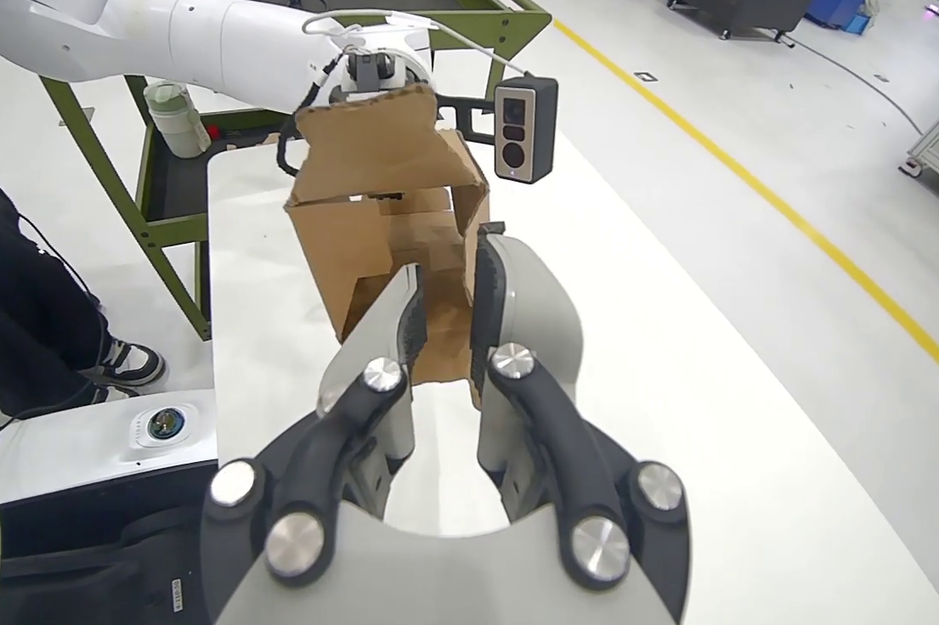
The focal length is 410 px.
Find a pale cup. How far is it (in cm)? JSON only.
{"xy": [174, 123], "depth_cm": 80.3}
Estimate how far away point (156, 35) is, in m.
0.33
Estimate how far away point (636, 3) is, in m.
3.53
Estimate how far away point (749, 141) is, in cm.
213.9
